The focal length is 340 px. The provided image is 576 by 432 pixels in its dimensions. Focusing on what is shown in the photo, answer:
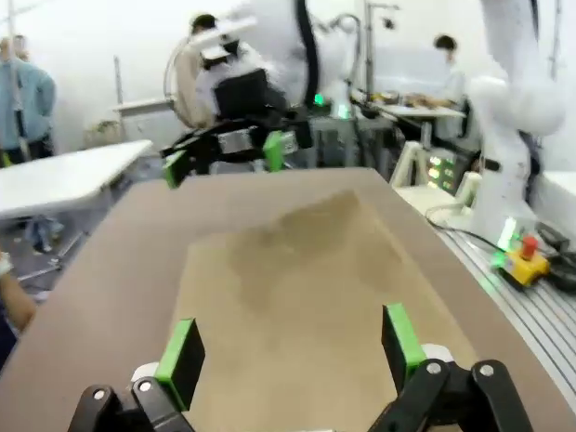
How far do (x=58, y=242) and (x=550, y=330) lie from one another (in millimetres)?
2748

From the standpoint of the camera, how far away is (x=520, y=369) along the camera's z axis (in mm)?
262

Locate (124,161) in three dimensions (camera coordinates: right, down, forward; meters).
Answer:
(-0.516, -0.176, 0.977)

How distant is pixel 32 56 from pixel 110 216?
4363 mm

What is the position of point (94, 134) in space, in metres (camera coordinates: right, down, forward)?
(-2.255, -0.964, 3.419)

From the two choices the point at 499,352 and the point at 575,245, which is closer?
the point at 499,352

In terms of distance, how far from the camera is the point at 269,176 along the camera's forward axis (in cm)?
78.5

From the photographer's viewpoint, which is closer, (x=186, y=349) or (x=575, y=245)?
(x=186, y=349)

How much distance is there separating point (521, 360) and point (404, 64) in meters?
2.346

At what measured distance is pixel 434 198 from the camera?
1.094 m

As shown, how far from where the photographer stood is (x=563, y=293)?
0.533 meters

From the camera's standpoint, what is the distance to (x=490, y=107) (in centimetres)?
61.2

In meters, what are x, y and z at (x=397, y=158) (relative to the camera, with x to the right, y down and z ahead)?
(0.828, -0.439, 2.454)

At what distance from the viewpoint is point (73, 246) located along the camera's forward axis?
1.965m

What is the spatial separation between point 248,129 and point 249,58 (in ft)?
0.313

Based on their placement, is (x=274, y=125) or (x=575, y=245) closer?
(x=274, y=125)

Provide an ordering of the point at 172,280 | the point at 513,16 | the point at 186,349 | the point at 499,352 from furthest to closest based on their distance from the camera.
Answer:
the point at 513,16, the point at 172,280, the point at 499,352, the point at 186,349

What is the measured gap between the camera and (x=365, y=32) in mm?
2347

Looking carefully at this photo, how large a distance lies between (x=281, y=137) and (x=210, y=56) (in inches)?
6.52

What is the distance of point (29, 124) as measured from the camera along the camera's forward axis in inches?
65.85

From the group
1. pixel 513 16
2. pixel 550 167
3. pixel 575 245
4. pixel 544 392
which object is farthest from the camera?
pixel 550 167

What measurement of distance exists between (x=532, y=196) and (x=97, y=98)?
180.24 inches

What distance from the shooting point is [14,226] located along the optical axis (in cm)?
255.3
